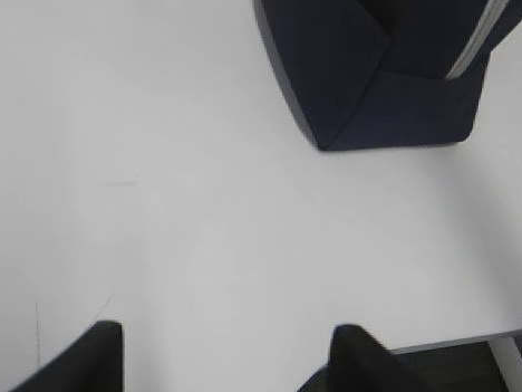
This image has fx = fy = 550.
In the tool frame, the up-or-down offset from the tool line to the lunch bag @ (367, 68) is 46 mm up.
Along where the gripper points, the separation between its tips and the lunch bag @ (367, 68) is 301 mm.
